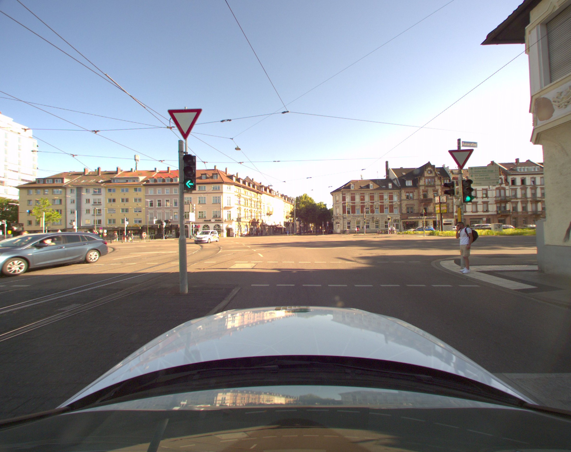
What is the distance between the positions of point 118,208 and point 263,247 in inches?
2360

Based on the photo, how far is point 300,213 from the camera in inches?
2652

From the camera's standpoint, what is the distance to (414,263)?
28.9 ft

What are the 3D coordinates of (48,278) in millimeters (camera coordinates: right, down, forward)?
(-7579, 1671, 6710)

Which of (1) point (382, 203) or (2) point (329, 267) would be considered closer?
(2) point (329, 267)

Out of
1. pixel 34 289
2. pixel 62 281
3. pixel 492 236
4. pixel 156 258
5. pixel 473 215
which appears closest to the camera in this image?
pixel 34 289

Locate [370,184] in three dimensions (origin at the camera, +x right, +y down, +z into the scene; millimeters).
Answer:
(21430, -10526, 56428)

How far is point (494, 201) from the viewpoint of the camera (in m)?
55.5

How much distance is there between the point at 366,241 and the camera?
21.8 meters

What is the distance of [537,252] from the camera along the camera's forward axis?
6.37m

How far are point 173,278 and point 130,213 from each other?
6410 cm

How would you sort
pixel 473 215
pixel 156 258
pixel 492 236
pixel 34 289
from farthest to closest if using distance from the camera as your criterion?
pixel 473 215 → pixel 492 236 → pixel 156 258 → pixel 34 289

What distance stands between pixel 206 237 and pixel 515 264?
2387 cm

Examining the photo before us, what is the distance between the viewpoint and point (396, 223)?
56.2m

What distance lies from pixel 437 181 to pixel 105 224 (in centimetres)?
8823

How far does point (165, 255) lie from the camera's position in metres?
12.6

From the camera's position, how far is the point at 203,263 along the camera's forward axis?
917cm

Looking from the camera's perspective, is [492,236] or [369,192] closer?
[492,236]

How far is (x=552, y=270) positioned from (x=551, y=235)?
962 millimetres

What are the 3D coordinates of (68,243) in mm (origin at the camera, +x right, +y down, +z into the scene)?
(-9459, 800, 9153)

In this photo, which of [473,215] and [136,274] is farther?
[473,215]

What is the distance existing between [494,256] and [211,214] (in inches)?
2206

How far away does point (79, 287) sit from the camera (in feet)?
18.3
